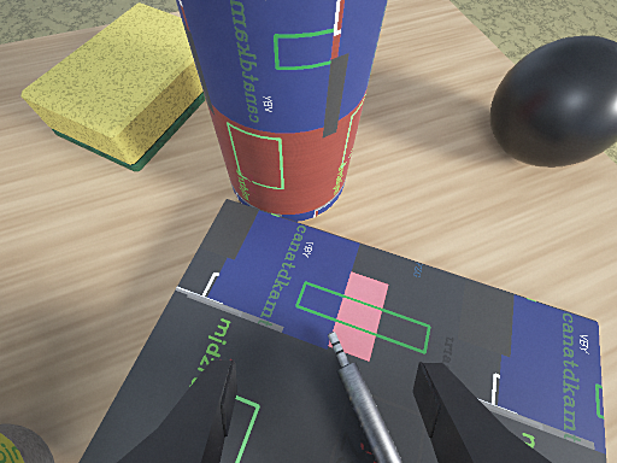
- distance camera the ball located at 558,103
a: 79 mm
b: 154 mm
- b
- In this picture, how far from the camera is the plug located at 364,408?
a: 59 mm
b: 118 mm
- b
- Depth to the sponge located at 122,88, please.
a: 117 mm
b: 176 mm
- b
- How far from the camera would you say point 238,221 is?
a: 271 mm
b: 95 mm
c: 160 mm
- c
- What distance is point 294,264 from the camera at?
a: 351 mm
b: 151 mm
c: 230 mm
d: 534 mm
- b
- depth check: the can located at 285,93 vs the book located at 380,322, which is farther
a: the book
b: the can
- a
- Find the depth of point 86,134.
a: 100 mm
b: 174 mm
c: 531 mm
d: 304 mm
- b
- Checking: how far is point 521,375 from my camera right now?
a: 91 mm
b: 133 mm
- b
